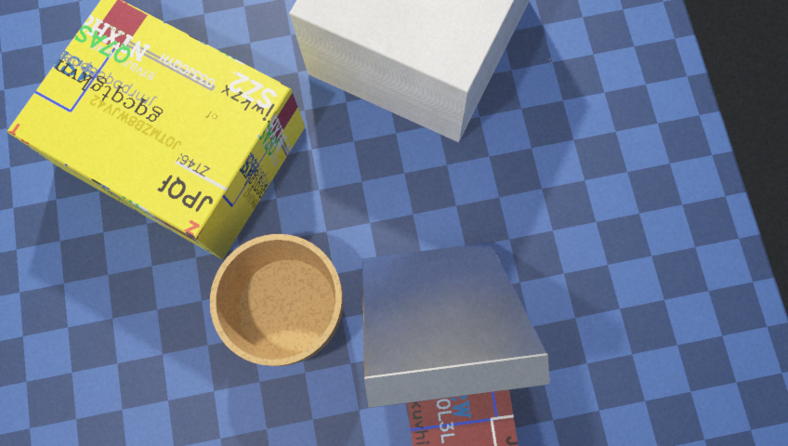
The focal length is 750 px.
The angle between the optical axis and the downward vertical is 14 deg.
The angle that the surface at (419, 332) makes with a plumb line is 32 deg.
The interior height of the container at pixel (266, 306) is 3.5 cm.
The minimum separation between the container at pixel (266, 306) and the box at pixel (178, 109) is 1.3 cm.
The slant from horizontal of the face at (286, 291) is 0 deg.
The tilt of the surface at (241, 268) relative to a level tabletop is 84 deg.
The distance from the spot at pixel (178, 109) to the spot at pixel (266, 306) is 11.6 cm.
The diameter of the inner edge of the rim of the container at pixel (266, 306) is 6.1 cm.
